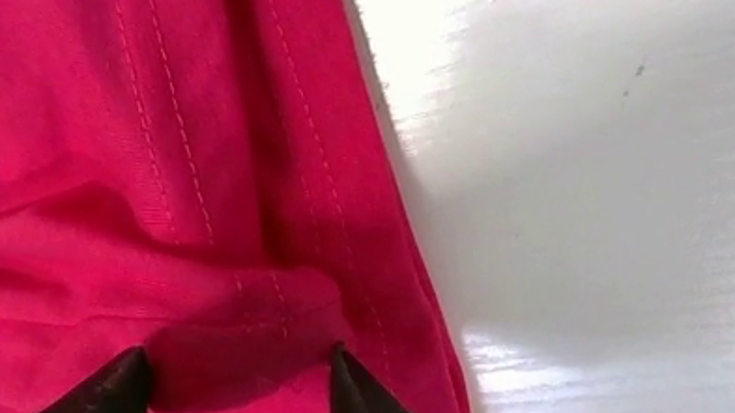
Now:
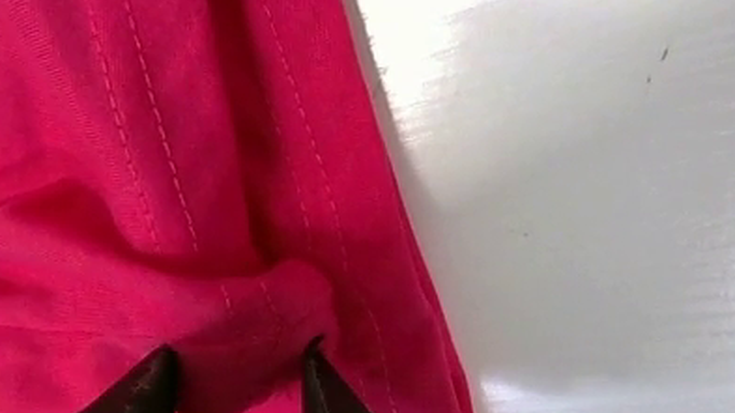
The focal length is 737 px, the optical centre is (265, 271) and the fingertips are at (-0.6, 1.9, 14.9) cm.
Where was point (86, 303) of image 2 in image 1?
[107, 298]
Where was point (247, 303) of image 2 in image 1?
[259, 299]
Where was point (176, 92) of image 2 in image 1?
[197, 99]
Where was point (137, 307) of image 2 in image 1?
[155, 302]
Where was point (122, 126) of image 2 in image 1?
[148, 129]
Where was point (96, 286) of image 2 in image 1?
[117, 282]
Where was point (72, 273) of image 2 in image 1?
[94, 269]
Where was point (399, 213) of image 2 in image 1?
[400, 216]
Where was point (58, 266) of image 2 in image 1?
[82, 262]
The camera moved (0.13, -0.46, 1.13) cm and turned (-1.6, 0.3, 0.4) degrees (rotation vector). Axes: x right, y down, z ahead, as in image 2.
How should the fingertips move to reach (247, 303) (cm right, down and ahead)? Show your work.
Same point in image 1: (259, 299)
Lens distortion: small
Without the rotation = (259, 299) rotated by (1.6, -0.3, -0.4) degrees = (255, 278)
Shift in y = 278 − 303 = -25 px
Pixels from centre = 278 − 271 = 7 px
Depth = (focal length × move down − pixels from centre × move ahead) / shift = (737 × (-0.46) − 7 × 1.13) / (-25) = (-339.02 − 7.91) / (-25) = -346.93 / (-25) = 13.9 cm
Right of the camera = (x − centre x) × depth / focal length = (247 − 265) × 13.9 / 737 = -0.3 cm
Down from the camera = (y − centre y) × depth / focal length = (303 − 271) × 13.9 / 737 = 0.6 cm
Offset = (right, down, depth) − fingertips = (-0.3, 0.6, 13.9) − (-0.6, 1.9, 14.9) = (0.3, -1.3, -1.0) cm
Would the fingertips close on that exact spot? maybe
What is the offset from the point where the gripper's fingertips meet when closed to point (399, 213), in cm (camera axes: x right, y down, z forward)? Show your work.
Same point in image 1: (400, 216)
Lens distortion: small
Without the rotation = (400, 216) rotated by (1.6, -0.3, -0.4) degrees = (396, 194)
Shift in y = 194 − 213 = -19 px
Pixels from centre = 194 − 271 = -77 px
Depth = (focal length × move down − pixels from centre × move ahead) / shift = (737 × (-0.46) − (-77) × 1.13) / (-19) = (-339.02 − (-87.01)) / (-19) = -252.01 / (-19) = 13.3 cm
Right of the camera = (x − centre x) × depth / focal length = (399 − 265) × 13.3 / 737 = 2.4 cm
Down from the camera = (y − centre y) × depth / focal length = (213 − 271) × 13.3 / 737 = -1.0 cm
Offset = (right, down, depth) − fingertips = (2.4, -1.0, 13.3) − (-0.6, 1.9, 14.9) = (3.0, -2.9, -1.6) cm
Would the fingertips close on that exact spot? no
